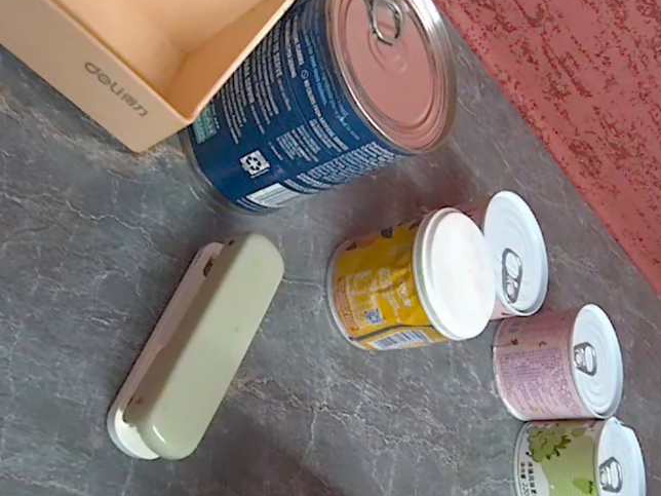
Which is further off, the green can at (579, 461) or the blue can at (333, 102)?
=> Farther: the green can
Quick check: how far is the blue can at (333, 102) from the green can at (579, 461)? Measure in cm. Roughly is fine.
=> Somewhere around 33 cm.
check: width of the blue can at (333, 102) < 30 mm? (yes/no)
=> No.
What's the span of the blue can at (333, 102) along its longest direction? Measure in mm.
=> 133 mm end to end.
